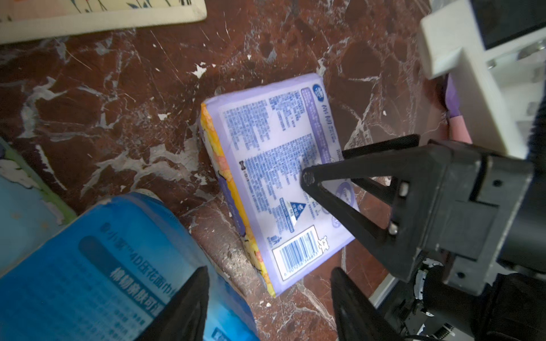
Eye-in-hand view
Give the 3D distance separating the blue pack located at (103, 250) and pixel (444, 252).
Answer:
17.0 cm
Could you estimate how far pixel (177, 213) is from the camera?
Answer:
16.3 cm
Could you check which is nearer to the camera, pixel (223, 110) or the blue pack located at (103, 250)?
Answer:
the blue pack located at (103, 250)
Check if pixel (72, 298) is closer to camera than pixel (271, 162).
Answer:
yep
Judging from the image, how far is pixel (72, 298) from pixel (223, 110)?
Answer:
11.2 cm
